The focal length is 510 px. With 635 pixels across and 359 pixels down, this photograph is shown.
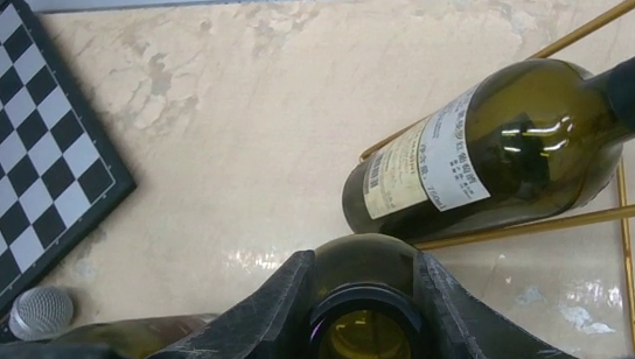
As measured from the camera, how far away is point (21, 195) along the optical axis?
56.5cm

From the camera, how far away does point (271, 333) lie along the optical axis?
0.087 metres

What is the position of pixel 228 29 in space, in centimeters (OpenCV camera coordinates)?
(-8.7, -14.9, 52.5)

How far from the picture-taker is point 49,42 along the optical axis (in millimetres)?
596

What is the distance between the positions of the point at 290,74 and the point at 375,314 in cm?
39.7

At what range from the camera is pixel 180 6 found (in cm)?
55.6

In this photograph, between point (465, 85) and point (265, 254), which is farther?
point (265, 254)

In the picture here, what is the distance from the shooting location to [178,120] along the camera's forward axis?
1.730ft

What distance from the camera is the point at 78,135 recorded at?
21.61 inches

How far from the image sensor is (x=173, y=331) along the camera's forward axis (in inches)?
12.20

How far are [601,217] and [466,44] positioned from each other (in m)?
0.255

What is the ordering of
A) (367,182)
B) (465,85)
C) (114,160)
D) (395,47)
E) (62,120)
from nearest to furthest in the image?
(367,182) → (465,85) → (395,47) → (114,160) → (62,120)

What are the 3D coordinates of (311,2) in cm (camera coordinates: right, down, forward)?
(-0.5, -16.7, 49.1)

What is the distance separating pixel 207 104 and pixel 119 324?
0.892ft

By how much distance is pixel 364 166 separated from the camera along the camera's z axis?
356mm

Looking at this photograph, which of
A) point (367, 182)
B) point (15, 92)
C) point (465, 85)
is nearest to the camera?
point (367, 182)

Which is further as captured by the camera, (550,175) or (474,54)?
(474,54)

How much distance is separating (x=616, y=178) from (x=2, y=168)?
60.5cm

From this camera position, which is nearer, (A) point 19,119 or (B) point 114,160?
(B) point 114,160

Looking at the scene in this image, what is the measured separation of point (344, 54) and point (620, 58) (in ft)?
0.748

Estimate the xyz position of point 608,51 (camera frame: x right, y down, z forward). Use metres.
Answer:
(0.224, -0.099, 0.372)

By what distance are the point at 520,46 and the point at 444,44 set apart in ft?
0.206

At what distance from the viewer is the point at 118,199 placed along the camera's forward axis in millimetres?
521
